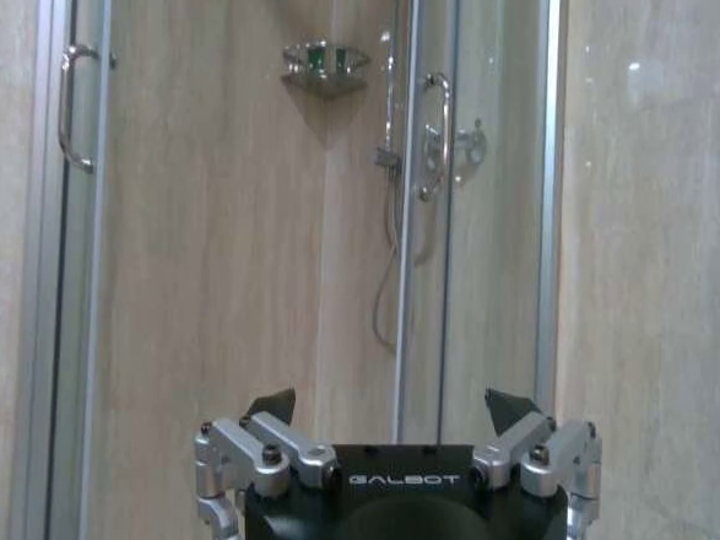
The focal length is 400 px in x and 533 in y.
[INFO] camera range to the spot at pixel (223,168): 1.221 metres
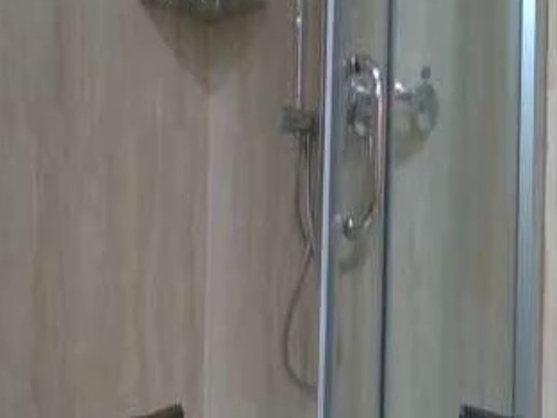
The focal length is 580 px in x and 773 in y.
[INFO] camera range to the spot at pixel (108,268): 1.306 metres
